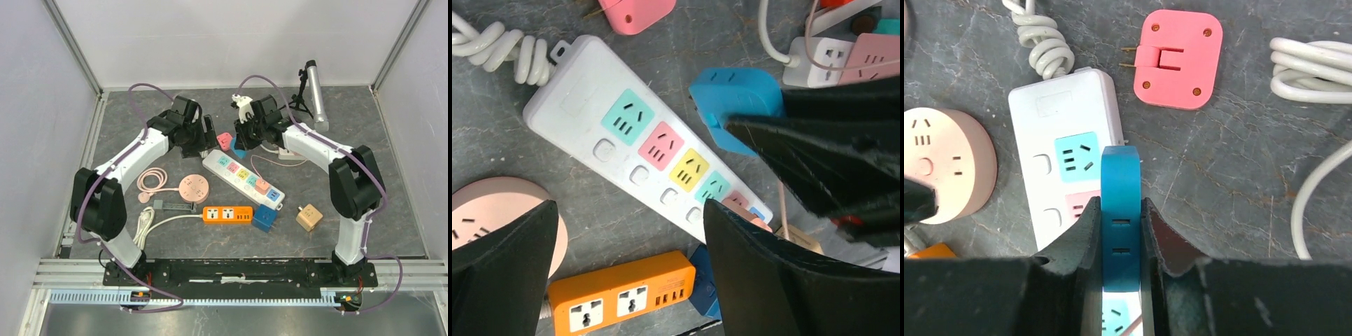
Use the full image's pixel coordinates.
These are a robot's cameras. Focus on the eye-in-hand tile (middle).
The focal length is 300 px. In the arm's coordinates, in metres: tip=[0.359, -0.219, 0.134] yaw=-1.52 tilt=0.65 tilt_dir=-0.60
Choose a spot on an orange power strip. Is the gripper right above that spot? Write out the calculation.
Orange power strip: at (622, 297)
Where the gripper would land: (577, 152)
Gap right in the picture ≈ 0.036 m
Gap up in the picture ≈ -0.164 m
Picture right, in the arm's axes = (cos(yaw), sin(yaw)) = (cos(-1.52), sin(-1.52)) = (0.051, -0.999)
Picture up, in the arm's axes = (-sin(yaw), cos(yaw)) = (0.999, 0.051)
Move = gap right · picture right + gap up · picture up = 0.036 · (0.051, -0.999) + (-0.164) · (0.999, 0.051) = (-0.162, -0.044) m
Goal = tip + move = (0.359, -0.219) + (-0.162, -0.044) = (0.197, -0.263) m
Length of the move = √((-0.162)² + (-0.044)²) = 0.168 m
Lined up (within 0.02 m)? 0.168 ≥ 0.02, so no
